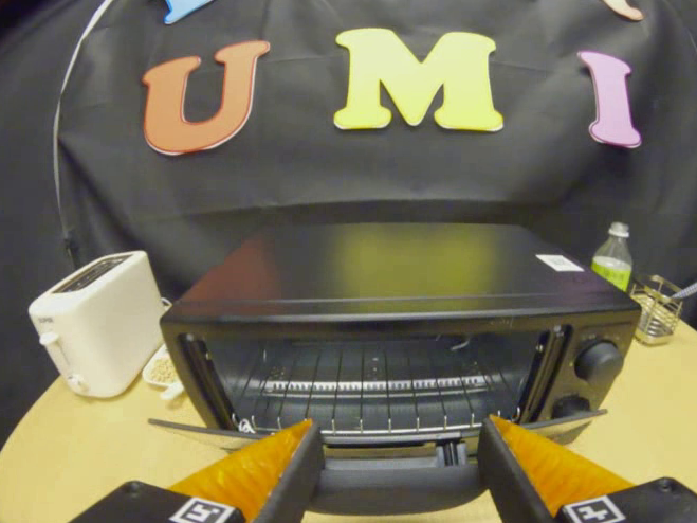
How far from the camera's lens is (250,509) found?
71mm

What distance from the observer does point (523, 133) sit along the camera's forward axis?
1.996ft

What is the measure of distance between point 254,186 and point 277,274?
483 mm

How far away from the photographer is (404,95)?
62.0cm

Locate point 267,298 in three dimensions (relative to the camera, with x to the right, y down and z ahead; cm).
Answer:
(-5.3, 2.6, 21.9)

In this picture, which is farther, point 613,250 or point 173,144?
point 173,144

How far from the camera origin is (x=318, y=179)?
2.205 feet

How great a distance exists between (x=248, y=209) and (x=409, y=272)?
532mm

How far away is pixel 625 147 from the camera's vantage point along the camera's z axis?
578 mm

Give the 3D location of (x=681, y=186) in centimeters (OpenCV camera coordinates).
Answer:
(84.7, -27.7, 56.8)

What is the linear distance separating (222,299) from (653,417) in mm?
470

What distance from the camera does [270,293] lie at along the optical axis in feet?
0.735

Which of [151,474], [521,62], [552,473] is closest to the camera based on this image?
[552,473]

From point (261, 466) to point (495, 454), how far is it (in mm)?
87

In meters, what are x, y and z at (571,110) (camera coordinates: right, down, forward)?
(0.462, -0.406, 0.576)

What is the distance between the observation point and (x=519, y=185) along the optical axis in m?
0.639

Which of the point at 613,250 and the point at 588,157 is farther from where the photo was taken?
the point at 588,157

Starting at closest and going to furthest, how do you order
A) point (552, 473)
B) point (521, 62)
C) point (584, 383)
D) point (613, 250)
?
point (552, 473), point (584, 383), point (613, 250), point (521, 62)

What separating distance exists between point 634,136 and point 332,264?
2.683 ft

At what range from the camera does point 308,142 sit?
2.145 feet

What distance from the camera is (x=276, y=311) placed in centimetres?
19.9

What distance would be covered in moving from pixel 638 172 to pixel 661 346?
50.9 cm
